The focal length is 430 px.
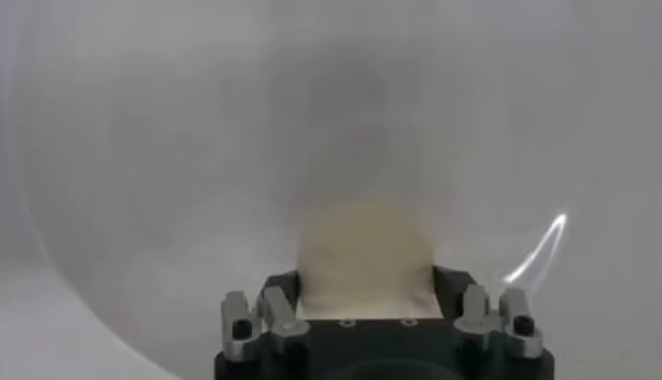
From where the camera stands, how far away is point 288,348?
150 mm

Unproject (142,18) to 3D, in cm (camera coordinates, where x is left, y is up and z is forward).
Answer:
(9.7, 8.8, 22.0)

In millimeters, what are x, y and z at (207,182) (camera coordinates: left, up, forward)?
(67, 4, 235)

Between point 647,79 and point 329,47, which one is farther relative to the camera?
point 647,79

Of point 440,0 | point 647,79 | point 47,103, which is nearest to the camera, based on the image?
point 47,103

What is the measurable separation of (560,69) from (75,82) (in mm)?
283

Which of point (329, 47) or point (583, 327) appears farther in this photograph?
point (583, 327)

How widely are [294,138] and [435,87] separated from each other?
9.1 cm

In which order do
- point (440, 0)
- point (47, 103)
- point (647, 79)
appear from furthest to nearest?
1. point (647, 79)
2. point (440, 0)
3. point (47, 103)

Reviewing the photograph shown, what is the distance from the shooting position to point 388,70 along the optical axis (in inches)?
9.82

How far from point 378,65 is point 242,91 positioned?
3.14 inches

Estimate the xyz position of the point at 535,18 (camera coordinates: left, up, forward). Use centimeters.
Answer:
(-12.9, 10.7, 26.0)

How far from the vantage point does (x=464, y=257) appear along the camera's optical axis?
26.8 cm

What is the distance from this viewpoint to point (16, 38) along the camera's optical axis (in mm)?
218

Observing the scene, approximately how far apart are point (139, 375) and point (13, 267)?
85mm

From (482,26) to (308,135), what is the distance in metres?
0.13

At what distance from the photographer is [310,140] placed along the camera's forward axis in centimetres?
24.4

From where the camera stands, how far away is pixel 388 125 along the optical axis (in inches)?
9.93

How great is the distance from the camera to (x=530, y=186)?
0.894 feet

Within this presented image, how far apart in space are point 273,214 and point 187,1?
122 millimetres

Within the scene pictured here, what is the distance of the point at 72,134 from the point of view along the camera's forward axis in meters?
0.22

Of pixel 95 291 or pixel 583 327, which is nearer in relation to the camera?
pixel 95 291

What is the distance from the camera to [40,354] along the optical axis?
229 mm
